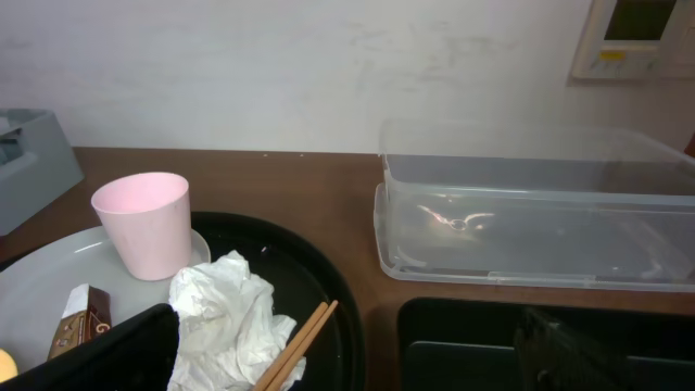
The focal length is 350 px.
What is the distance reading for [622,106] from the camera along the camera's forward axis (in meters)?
0.572

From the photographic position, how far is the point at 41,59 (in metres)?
0.568

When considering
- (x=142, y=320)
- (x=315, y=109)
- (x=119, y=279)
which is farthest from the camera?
(x=315, y=109)

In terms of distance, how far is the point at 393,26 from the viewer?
0.528 m

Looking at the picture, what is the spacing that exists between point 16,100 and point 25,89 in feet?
0.096

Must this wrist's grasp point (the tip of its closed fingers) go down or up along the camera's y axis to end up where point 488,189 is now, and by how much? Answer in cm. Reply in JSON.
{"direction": "up", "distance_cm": 3.9}

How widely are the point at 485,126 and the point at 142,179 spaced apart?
1.302ft

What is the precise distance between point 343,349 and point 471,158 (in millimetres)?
314

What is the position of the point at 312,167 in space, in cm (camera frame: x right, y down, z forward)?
(-5.2, -4.3, 57.3)

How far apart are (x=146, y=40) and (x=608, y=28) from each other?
699 millimetres

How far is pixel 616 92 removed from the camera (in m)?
0.560

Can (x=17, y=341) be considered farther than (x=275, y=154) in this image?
No

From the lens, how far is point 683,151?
0.605 metres

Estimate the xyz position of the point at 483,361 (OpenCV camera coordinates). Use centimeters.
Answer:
(10.7, 12.8, 26.8)

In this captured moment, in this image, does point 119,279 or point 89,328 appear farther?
point 119,279

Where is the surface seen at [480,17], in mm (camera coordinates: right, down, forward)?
(201, -261, 518)

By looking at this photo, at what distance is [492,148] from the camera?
0.460m

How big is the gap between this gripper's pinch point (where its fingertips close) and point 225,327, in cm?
19.6

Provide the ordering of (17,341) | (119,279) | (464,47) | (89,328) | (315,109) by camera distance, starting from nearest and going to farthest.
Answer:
(89,328), (17,341), (119,279), (464,47), (315,109)

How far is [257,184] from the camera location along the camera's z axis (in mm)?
526

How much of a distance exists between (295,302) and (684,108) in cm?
69.0

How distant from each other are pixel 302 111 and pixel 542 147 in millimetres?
366

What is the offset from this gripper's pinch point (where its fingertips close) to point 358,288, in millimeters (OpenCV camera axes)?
(14, 55, 244)

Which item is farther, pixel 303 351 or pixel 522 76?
pixel 522 76

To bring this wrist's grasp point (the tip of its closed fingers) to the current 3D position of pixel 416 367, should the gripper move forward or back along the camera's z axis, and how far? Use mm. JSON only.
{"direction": "forward", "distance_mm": 168}

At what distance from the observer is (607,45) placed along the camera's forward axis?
0.520 metres

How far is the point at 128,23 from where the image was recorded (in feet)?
1.766
